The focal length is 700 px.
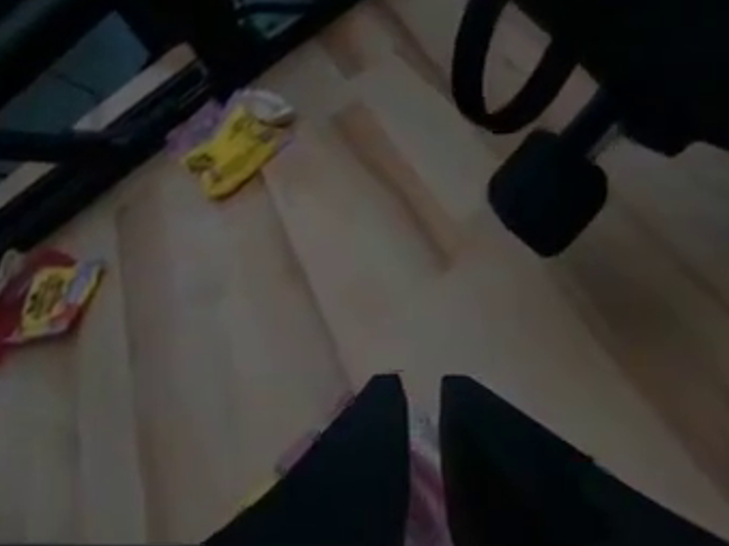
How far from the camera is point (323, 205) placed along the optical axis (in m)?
0.469

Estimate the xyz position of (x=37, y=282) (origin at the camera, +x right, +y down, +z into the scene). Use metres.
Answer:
(-0.275, 0.008, 0.586)

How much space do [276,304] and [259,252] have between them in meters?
0.055

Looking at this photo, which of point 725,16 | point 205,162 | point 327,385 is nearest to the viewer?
point 725,16

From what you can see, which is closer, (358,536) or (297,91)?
(358,536)

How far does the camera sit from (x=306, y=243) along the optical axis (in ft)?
1.489

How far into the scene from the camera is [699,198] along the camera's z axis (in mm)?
329

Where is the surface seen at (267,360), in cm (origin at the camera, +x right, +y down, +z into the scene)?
(-5.7, 5.1, 40.8)

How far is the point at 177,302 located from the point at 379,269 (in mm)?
162

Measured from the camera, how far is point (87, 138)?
0.626 m

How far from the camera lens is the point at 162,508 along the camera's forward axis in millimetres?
381

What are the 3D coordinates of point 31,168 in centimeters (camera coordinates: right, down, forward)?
(-34.7, -10.8, 72.5)

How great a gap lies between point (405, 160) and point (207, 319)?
0.165m

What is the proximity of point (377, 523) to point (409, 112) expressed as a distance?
17.34 inches

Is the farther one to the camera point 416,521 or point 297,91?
point 297,91

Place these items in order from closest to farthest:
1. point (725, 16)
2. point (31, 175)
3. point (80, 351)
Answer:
point (725, 16)
point (80, 351)
point (31, 175)

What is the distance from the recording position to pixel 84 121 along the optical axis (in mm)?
766

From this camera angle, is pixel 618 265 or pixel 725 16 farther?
pixel 618 265

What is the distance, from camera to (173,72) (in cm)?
73.1

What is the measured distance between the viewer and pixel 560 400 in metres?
0.304

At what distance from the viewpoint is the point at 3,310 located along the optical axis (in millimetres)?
594

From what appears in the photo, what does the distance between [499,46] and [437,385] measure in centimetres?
25.5

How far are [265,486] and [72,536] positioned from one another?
0.138m
